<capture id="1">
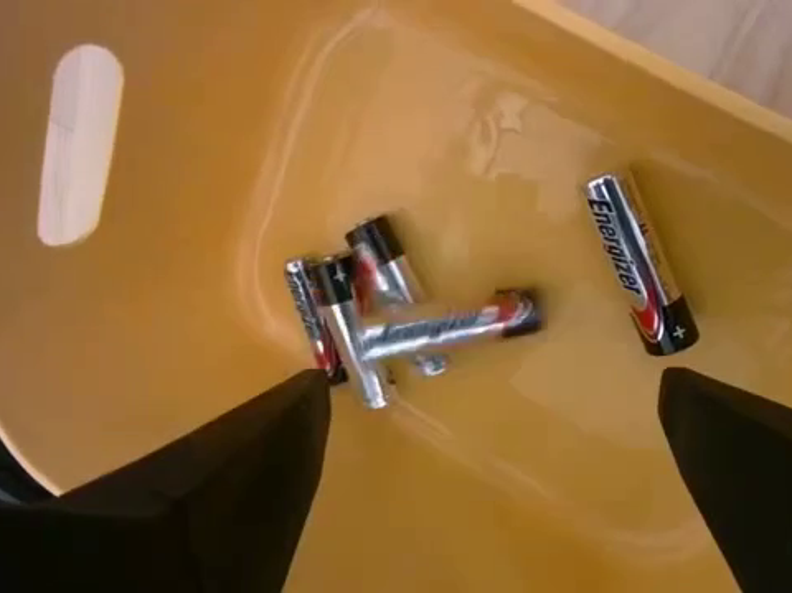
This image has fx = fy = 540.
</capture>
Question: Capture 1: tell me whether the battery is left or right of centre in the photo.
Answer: Right

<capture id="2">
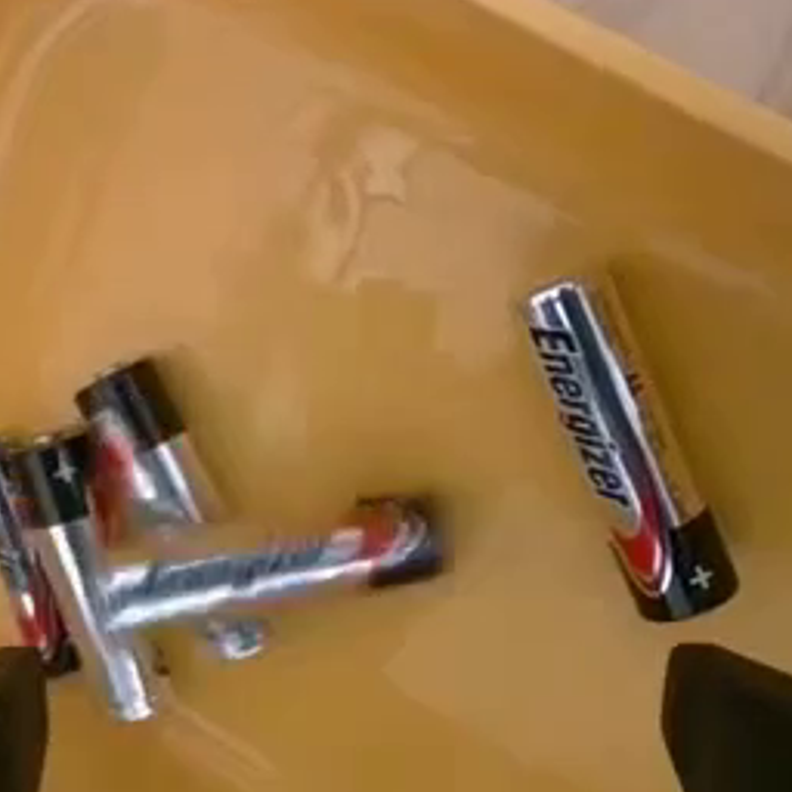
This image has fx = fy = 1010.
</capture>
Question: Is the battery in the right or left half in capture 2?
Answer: Right

